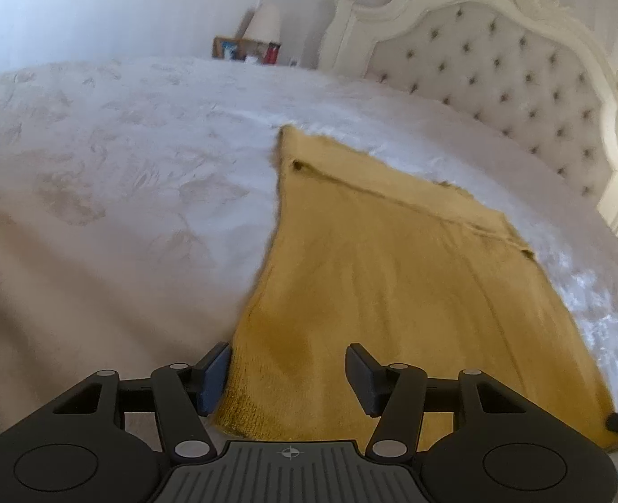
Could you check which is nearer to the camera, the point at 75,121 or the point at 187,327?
The point at 187,327.
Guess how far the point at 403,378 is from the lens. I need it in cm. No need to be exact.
9 centimeters.
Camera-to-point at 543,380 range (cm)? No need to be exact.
21 centimeters.
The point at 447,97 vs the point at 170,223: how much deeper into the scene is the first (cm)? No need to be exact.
101 centimeters.
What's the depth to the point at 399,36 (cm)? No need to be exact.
121 centimeters.
